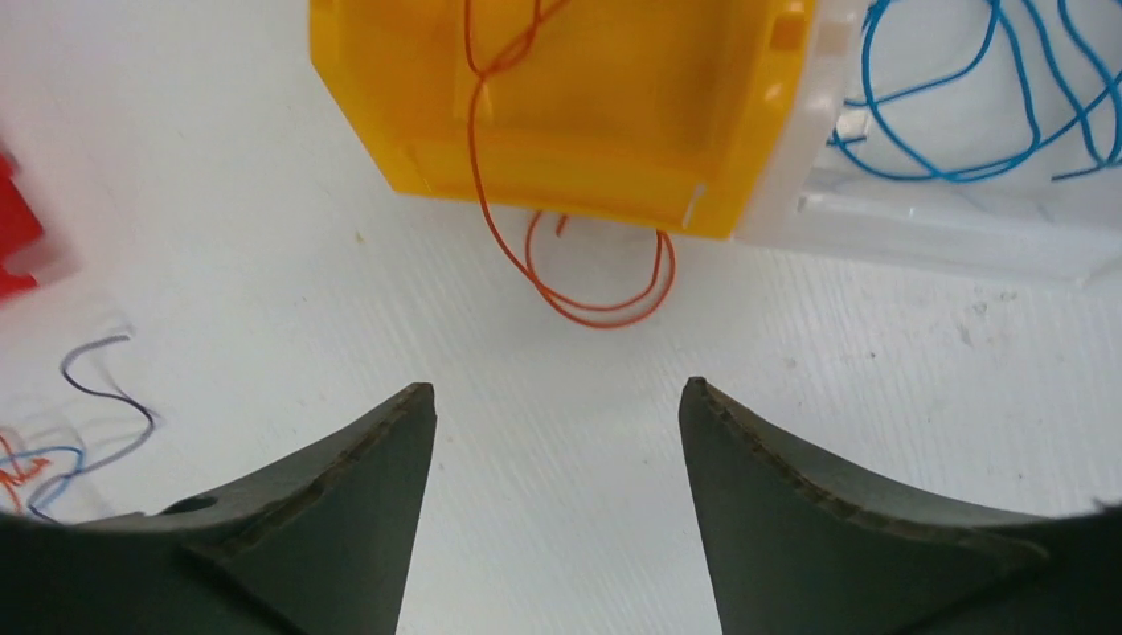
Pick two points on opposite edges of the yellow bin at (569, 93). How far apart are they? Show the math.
Physical size ≈ 12.1 cm
Opposite edges: (347, 119), (785, 119)
Size in pixels = 785 - 347 = 438 px
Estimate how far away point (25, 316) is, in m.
0.29
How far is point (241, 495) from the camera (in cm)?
7.7
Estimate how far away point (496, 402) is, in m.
0.26
